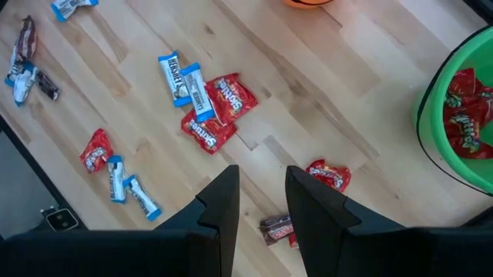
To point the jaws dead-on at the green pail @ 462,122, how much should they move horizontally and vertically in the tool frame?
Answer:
Right 267 millimetres and down 39 millimetres
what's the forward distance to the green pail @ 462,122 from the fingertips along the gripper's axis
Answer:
208 millimetres
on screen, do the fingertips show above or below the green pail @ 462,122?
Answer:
Below
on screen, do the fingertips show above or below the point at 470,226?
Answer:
Above
